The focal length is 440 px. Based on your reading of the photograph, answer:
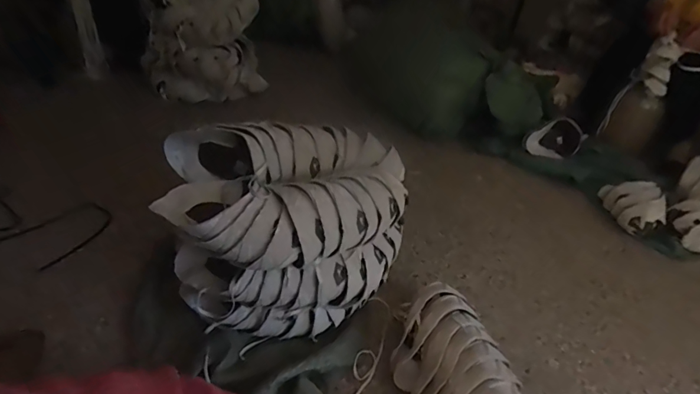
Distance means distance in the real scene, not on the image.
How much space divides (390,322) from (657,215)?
0.927 metres

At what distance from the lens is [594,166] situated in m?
1.692

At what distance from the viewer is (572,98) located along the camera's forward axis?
2.005m

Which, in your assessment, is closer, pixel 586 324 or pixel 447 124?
pixel 586 324

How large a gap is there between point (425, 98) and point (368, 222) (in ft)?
3.689

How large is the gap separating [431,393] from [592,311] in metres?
0.571

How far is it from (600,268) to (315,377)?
906 mm

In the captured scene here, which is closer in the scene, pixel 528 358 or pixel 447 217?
pixel 528 358

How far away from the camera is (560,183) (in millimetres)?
1634

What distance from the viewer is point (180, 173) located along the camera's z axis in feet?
3.265

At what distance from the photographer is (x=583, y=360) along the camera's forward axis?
1.018m

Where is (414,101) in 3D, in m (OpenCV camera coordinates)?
(0.270, -0.401, 1.844)

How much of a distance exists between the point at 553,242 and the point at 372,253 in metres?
0.748

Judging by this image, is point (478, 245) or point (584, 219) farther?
point (584, 219)

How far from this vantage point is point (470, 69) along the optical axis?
5.806 ft

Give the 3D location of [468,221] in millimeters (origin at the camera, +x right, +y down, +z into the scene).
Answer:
(373, 77, 1389)

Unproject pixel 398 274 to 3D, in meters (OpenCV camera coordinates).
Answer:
(0.127, 0.205, 1.166)

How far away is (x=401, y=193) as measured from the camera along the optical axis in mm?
883

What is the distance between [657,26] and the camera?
1.646 m

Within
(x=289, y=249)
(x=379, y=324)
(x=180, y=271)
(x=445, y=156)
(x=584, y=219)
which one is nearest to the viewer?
(x=289, y=249)

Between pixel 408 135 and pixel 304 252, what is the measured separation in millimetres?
1148

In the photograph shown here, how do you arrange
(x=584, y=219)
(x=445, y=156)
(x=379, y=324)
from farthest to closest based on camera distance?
(x=445, y=156), (x=584, y=219), (x=379, y=324)

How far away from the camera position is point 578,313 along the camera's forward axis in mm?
1129
